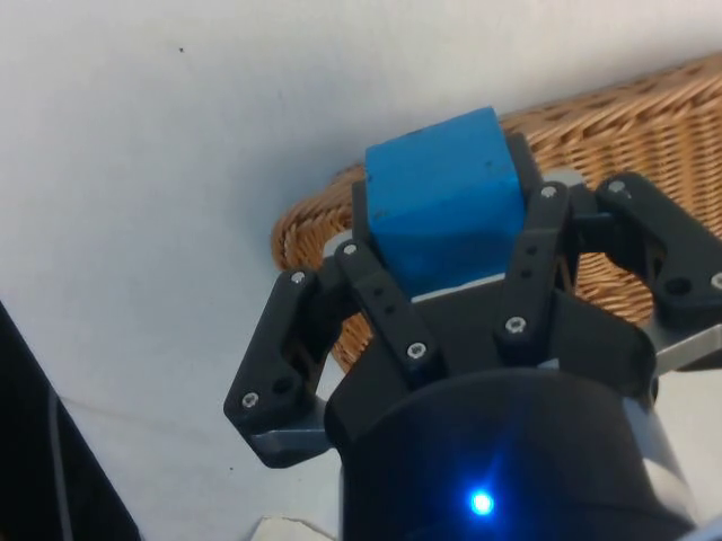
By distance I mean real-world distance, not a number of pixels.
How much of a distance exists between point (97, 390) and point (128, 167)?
0.230m

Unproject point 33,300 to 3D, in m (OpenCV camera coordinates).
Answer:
(-0.239, 0.013, 0.502)

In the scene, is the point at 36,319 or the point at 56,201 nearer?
the point at 56,201

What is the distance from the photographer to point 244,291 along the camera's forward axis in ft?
1.610

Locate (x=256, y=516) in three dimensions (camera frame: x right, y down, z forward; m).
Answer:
(-0.109, 0.238, 0.702)

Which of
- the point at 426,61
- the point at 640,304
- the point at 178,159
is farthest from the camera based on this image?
the point at 640,304

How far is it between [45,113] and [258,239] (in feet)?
0.476

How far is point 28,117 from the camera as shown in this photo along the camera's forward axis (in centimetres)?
40.2

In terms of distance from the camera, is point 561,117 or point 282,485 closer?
point 561,117

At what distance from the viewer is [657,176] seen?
400mm

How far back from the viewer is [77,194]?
1.436 feet

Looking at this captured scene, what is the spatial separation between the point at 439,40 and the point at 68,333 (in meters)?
0.350

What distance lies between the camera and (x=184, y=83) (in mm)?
385

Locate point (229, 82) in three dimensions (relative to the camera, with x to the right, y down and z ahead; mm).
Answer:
(-74, -111, 383)

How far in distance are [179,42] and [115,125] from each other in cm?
6.9

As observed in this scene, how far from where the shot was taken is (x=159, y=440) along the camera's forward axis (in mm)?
616

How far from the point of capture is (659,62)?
368mm

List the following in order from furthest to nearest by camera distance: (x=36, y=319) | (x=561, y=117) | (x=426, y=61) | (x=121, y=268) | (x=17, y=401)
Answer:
(x=17, y=401)
(x=36, y=319)
(x=121, y=268)
(x=426, y=61)
(x=561, y=117)

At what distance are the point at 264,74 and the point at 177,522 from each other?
1.669ft

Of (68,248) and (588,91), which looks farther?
(68,248)

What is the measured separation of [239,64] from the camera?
0.376 m

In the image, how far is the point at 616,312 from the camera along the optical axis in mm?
450

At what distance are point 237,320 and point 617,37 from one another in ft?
1.029
